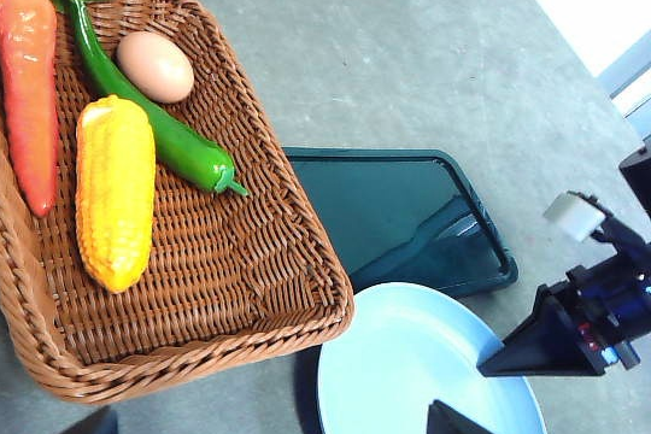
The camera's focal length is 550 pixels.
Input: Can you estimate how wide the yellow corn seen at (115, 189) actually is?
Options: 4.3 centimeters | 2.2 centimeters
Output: 4.3 centimeters
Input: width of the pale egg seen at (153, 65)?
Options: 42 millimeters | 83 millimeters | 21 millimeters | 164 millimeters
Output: 42 millimeters
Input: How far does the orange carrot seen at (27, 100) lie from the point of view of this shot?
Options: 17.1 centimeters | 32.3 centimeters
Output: 32.3 centimeters
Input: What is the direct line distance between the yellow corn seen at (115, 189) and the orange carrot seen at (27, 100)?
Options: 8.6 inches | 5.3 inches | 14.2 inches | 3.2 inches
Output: 3.2 inches
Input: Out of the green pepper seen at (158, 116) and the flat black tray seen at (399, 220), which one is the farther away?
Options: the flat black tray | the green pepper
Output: the flat black tray
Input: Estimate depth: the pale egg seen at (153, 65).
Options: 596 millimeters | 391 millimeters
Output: 391 millimeters
